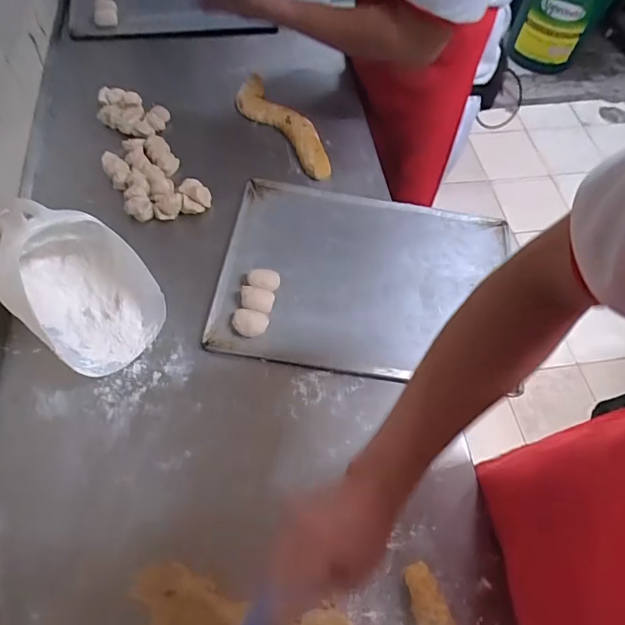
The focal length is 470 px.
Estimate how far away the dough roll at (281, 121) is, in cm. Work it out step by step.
Endpoints: (240, 86), (331, 172)
Real span ≈ 23.6 cm
Apparent span = √((331 - 240)² + (172 - 86)²) = 125 px
Distance from the camera = focal length · real span / apparent span = 470 · 23.6 / 125 = 88.7 cm
